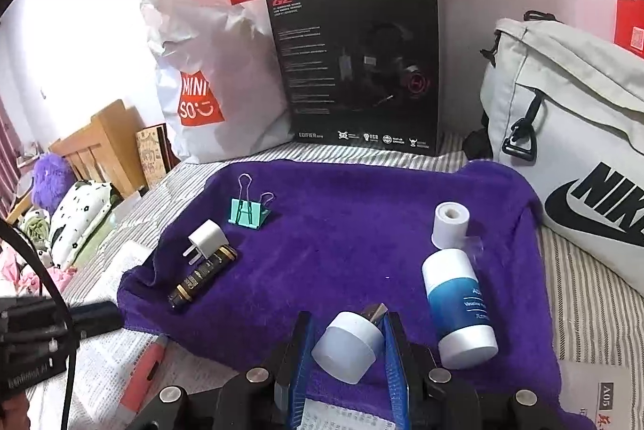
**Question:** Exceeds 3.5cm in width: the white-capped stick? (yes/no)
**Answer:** no

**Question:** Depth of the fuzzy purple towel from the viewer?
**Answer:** 25.3cm

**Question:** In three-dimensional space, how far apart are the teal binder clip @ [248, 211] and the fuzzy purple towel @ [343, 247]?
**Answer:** 10.8cm

